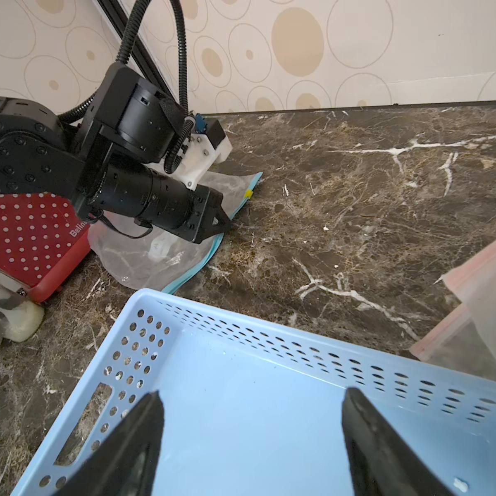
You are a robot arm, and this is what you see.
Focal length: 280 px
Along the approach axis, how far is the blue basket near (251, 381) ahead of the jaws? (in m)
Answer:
0.135 meters.
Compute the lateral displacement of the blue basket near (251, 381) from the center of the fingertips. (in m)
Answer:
0.002 meters left.
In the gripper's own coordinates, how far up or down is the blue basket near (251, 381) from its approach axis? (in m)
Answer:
0.155 meters down.
